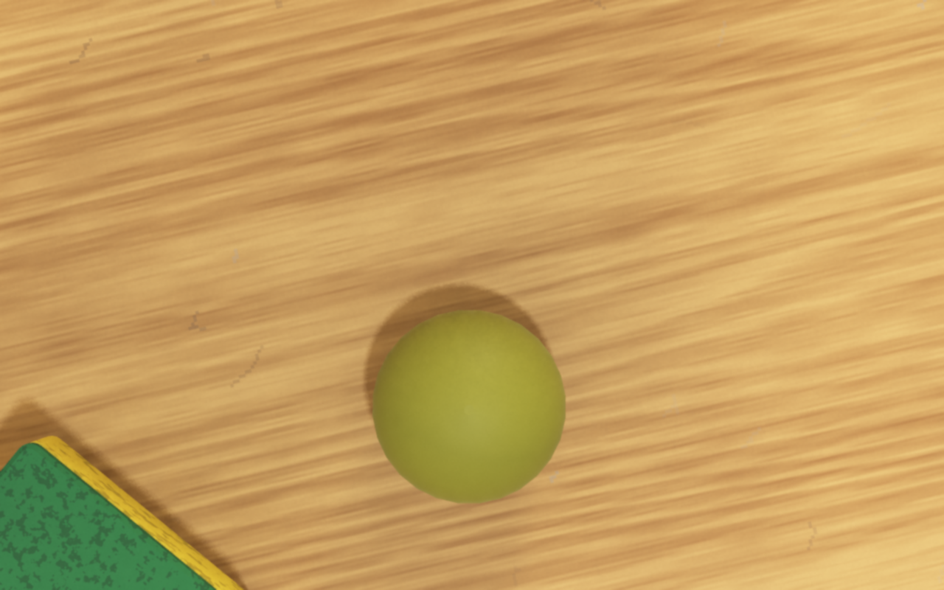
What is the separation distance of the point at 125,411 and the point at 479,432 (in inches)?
3.33

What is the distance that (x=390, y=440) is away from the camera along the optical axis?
64.2cm

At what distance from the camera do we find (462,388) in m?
0.633

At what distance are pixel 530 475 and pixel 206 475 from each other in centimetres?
7.3

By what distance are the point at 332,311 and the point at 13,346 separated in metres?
0.068

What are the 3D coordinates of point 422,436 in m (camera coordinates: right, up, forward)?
(-0.010, -0.028, 0.635)

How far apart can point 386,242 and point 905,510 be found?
124 millimetres

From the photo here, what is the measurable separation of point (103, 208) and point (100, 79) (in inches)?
1.08

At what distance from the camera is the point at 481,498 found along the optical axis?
0.645 metres

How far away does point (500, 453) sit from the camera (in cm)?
63.6

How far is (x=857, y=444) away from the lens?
2.206ft

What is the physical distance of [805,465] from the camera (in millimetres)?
672

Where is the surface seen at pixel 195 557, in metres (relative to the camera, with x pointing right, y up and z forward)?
(-0.057, -0.055, 0.660)

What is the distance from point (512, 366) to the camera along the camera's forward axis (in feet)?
2.088

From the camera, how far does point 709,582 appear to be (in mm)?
672

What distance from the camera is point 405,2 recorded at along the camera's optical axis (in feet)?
2.205

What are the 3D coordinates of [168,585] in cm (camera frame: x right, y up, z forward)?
(-6.1, -5.8, 63.6)

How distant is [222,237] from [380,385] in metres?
0.053
